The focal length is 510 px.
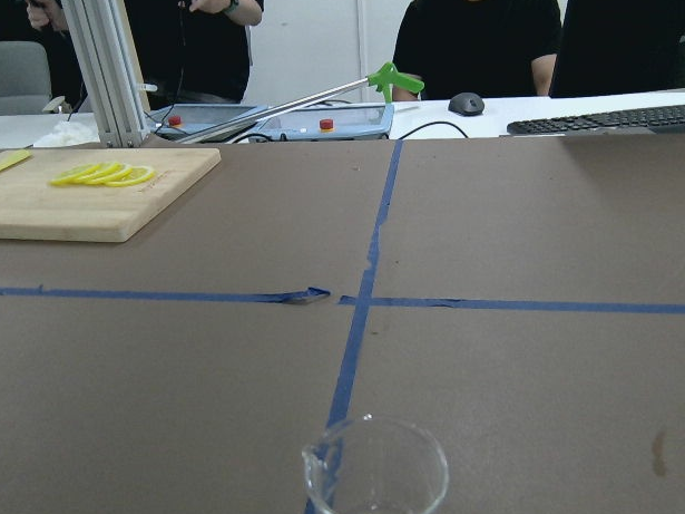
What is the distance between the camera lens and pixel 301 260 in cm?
43.9

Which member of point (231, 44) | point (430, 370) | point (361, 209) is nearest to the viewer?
point (430, 370)

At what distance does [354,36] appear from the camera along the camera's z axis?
245.0 cm

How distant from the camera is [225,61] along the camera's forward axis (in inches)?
65.98

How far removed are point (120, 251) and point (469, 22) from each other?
54.08 inches

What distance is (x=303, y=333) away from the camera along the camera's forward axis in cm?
34.9

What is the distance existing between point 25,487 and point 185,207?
0.34 meters

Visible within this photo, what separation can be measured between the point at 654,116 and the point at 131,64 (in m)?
0.96

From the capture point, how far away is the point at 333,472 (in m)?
0.25

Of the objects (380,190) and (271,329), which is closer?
(271,329)

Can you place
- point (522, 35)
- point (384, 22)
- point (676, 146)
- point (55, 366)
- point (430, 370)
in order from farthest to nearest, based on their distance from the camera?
1. point (384, 22)
2. point (522, 35)
3. point (676, 146)
4. point (55, 366)
5. point (430, 370)

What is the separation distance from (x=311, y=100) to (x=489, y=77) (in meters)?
0.67

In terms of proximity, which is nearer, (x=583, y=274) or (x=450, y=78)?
(x=583, y=274)

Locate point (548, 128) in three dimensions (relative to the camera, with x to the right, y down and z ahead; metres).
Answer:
(0.401, -0.249, 0.998)

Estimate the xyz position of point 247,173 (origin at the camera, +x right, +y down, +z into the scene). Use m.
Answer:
(-0.117, -0.104, 0.641)

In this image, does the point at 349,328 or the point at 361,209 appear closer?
the point at 349,328

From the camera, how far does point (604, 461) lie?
24.6cm

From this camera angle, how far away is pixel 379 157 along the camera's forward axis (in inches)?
25.95

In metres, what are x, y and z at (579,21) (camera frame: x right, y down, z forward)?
(0.309, -0.306, 0.667)

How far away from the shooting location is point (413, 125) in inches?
45.86

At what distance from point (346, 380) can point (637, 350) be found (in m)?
0.18

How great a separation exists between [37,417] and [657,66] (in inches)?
32.72

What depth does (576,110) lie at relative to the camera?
1163 millimetres
